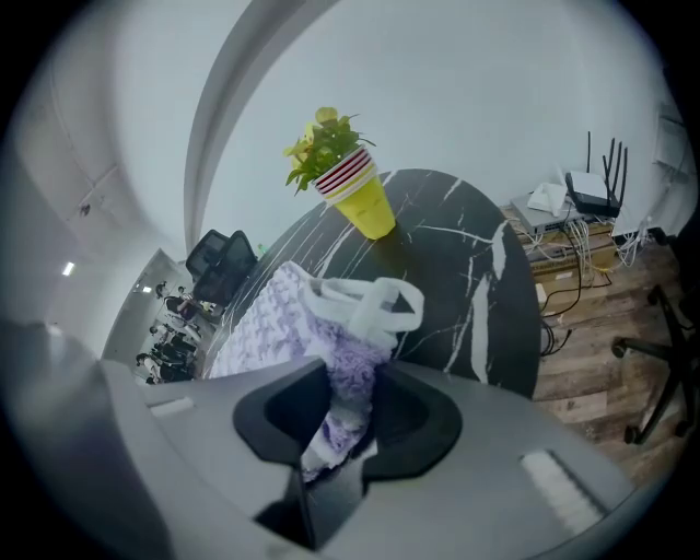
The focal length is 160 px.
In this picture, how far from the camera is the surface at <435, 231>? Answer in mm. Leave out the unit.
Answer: 187
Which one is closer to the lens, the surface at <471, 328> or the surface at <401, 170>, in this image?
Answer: surface at <471, 328>
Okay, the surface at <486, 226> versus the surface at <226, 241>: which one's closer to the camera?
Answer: surface at <486, 226>
